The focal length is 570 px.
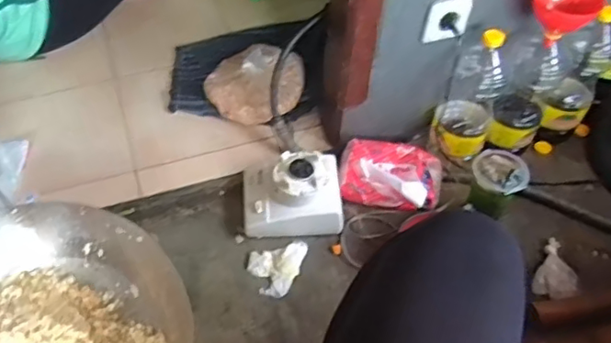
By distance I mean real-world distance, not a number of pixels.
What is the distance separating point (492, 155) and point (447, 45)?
211 mm

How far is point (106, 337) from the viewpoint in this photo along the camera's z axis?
2.922 feet

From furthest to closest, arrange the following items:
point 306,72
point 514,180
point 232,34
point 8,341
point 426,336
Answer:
point 232,34 → point 306,72 → point 514,180 → point 8,341 → point 426,336

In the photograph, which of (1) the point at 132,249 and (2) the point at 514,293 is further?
(1) the point at 132,249

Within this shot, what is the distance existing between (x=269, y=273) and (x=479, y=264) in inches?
23.03

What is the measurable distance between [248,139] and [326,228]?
26.4 centimetres

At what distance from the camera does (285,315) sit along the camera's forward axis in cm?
100.0

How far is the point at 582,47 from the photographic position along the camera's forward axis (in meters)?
1.188

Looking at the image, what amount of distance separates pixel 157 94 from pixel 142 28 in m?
0.276

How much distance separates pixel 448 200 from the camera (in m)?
1.174

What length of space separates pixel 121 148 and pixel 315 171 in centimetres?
41.4

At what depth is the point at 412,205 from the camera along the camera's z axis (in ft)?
3.554

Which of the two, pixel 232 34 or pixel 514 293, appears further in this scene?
pixel 232 34

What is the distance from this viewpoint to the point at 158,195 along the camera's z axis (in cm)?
113.1

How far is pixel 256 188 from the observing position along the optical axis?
111.7 cm

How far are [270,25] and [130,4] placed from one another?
15.85 inches

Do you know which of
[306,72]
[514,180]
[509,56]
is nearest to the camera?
[514,180]

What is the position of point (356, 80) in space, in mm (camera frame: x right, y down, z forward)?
(90, -166, 1063)

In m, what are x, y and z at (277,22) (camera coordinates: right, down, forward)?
(-0.071, -0.371, 1.435)

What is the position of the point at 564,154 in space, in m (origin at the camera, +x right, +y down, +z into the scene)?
(0.530, -0.034, 1.246)

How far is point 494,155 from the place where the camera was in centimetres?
105.7

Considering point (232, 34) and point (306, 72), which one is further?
point (232, 34)

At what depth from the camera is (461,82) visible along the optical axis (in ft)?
3.600
